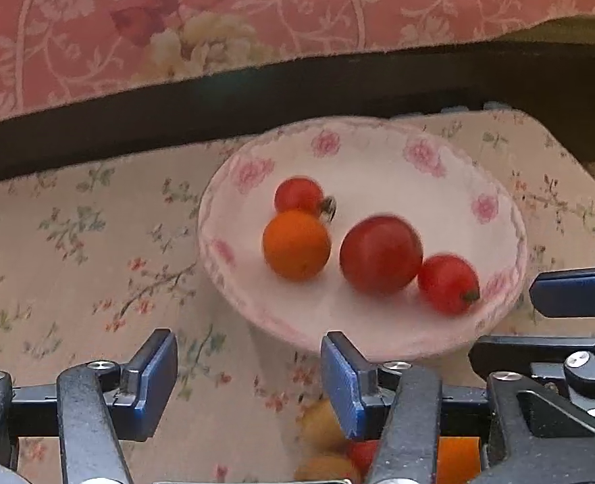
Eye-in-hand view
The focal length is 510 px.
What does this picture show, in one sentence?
It shows dark gripper fingers with blue pads near a flower-patterned dish of small round red and orange produce on a floral surface.
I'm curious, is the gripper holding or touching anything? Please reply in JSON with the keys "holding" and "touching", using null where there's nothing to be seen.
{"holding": null, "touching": null}
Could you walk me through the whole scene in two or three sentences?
A white oval dish with pink flowers around its rim sits on a pale floral surface, holding a few round red and orange items that look like tomatoes or small fruit. More round items in red, orange and a yellowish tan are partly visible at the bottom, behind dark gripper parts with blue pads. At the top, beyond a dark band, there is pink fabric with a floral pattern.
how far away is the orange tomato @ (296, 245) from the camera in this shot
Use inches. Round it.
10 inches.
Farther one, the surface at (23, 296) or the surface at (190, 68)?
The surface at (190, 68).
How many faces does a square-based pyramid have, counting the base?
Five faces
how far away is the surface at (576, 232) from the camera in this shot
Use inches. Round it.
12 inches.
